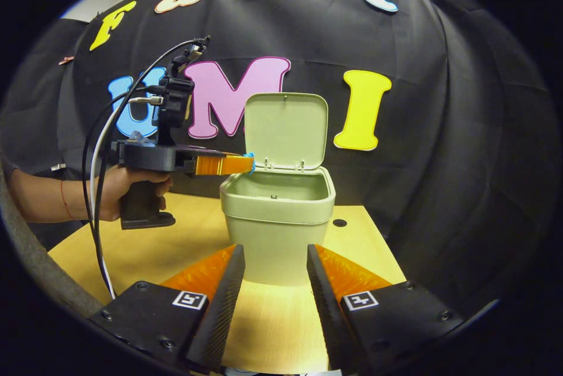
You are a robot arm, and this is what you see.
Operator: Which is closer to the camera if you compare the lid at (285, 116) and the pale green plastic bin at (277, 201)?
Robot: Comparing the lid at (285, 116) and the pale green plastic bin at (277, 201), the smaller distance from the camera belongs to the pale green plastic bin.
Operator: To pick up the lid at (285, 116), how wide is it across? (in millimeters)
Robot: From the image, the width of the lid at (285, 116) is estimated at 197 millimeters.
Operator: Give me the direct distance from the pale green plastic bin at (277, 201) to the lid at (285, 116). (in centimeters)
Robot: Between the pale green plastic bin at (277, 201) and the lid at (285, 116), the distance is 23.7 centimeters.
